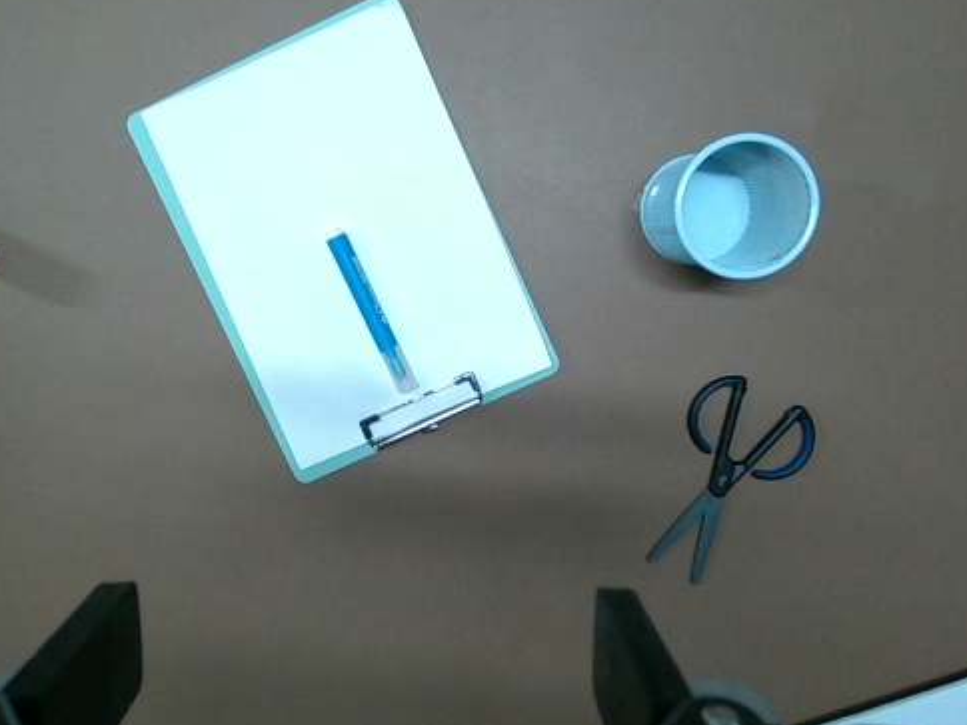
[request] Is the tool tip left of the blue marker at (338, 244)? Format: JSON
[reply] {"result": false}
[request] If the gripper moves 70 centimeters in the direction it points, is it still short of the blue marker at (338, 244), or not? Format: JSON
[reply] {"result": false}
